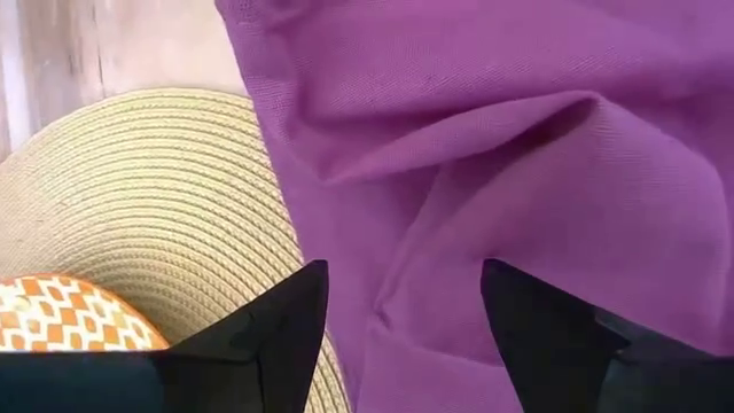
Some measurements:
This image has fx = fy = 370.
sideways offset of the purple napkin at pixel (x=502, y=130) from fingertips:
Right by 3.1 centimeters
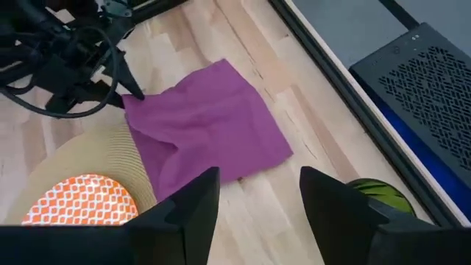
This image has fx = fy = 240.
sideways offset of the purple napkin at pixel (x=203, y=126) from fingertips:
Left by 7.1 centimeters
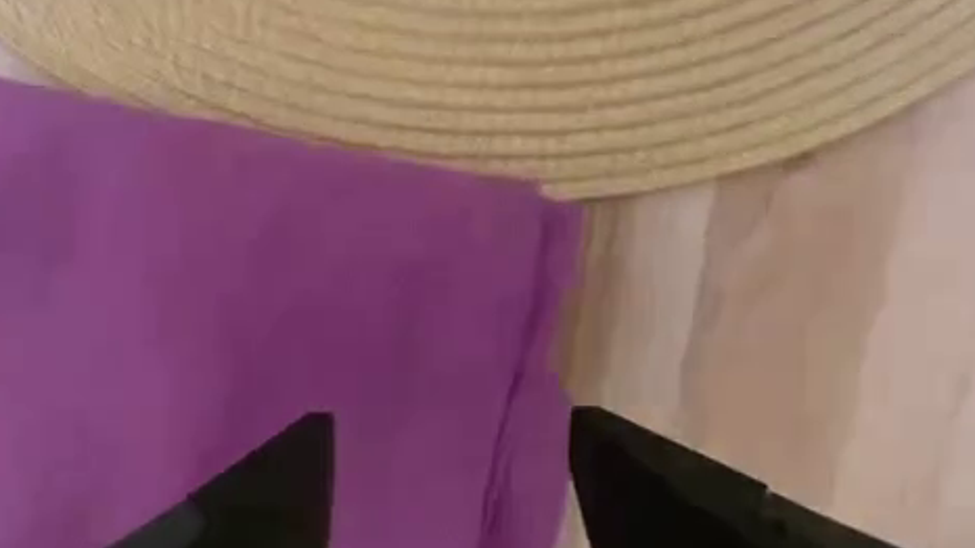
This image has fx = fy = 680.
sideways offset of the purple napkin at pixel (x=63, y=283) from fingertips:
Left by 8.4 centimeters
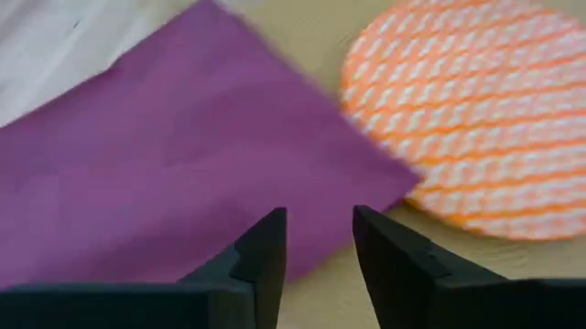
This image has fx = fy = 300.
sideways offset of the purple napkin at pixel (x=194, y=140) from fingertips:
Left by 8.6 centimeters
